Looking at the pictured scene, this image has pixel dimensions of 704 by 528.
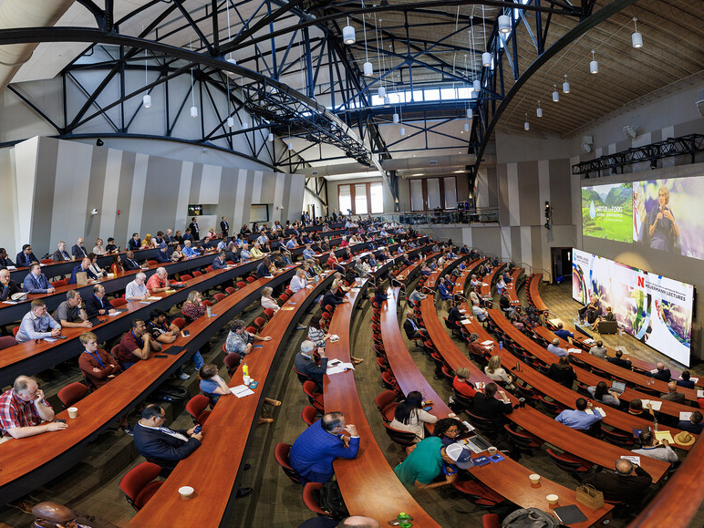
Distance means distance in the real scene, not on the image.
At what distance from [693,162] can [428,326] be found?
868cm

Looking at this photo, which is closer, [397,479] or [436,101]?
[397,479]

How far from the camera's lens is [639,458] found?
531cm

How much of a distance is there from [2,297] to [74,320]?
5.63 ft

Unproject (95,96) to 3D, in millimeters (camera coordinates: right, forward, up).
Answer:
(-7933, 13793, 5189)

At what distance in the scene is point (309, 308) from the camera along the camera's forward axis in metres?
12.1

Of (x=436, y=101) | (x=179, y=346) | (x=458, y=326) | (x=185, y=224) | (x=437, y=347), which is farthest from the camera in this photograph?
(x=436, y=101)

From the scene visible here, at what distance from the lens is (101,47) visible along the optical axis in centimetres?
1421

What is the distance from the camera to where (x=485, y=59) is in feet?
34.5

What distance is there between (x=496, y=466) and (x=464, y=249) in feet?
71.5

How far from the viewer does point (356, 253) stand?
19.5 meters

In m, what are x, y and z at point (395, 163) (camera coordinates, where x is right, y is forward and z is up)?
(2.40, 27.82, 5.80)

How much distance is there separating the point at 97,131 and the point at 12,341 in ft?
36.6

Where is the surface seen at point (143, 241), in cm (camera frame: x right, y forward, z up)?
(-696, 1509, 76)

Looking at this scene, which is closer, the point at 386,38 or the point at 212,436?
the point at 212,436

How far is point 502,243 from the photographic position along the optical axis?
25228 millimetres

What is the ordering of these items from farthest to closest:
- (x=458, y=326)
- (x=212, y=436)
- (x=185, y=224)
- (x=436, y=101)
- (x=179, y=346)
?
(x=436, y=101), (x=185, y=224), (x=458, y=326), (x=179, y=346), (x=212, y=436)

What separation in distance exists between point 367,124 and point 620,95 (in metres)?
9.57

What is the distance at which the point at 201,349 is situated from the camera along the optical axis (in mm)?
7986

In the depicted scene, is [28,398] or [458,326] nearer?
[28,398]

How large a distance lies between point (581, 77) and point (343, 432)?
14.6 metres

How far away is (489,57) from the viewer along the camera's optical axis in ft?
34.9

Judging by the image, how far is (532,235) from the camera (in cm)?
2399
